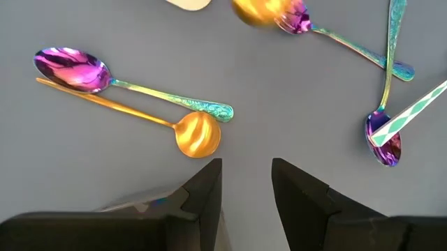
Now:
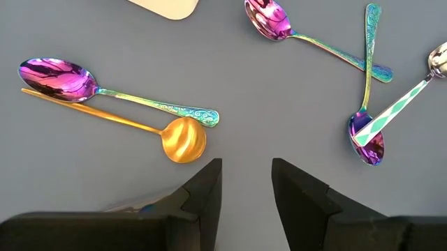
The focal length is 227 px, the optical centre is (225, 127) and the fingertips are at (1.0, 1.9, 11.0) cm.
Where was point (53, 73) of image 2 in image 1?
[69, 64]
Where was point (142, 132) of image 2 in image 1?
[155, 126]
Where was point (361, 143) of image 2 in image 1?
[378, 144]
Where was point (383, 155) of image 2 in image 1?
[400, 156]
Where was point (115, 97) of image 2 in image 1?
[129, 89]
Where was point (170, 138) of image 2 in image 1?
[183, 132]
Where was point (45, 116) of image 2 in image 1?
[59, 106]
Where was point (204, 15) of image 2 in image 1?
[222, 7]
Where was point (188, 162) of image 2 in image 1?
[202, 157]
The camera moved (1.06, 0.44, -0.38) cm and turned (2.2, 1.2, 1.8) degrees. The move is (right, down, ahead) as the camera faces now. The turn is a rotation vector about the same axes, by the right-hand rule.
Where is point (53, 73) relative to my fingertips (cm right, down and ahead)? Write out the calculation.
In image 1: (69, 64)
Lens distortion: small
Corrected for the turn = (69, 64) rotated by (-2.2, -1.2, -1.8) degrees = (62, 77)
Shift in x = 62 - 53 = 9 px, too small to triangulate
Estimated depth ≈ 21.5 cm
Right of the camera ≈ -16.5 cm
Down from the camera ≈ -5.2 cm
Offset = (right, down, depth) - fingertips = (-16.5, -5.2, 21.5) - (1.0, 1.9, 11.0) = (-17.5, -7.1, 10.5) cm
Between the fingers? no
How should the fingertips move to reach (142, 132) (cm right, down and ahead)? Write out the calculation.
In image 1: (155, 126)
Lens distortion: small
Corrected for the turn = (155, 126) rotated by (-2.2, -1.2, -1.8) degrees = (150, 137)
Shift in x = 150 - 142 = 8 px, too small to triangulate
Estimated depth ≈ 25.0 cm
Right of the camera = (x - centre x) * depth / focal length = (142 - 225) * 25.0 / 227 = -9.1 cm
Down from the camera = (y - centre y) * depth / focal length = (132 - 127) * 25.0 / 227 = 0.6 cm
Offset = (right, down, depth) - fingertips = (-9.1, 0.6, 25.0) - (1.0, 1.9, 11.0) = (-10.1, -1.3, 14.0) cm
Between the fingers? no
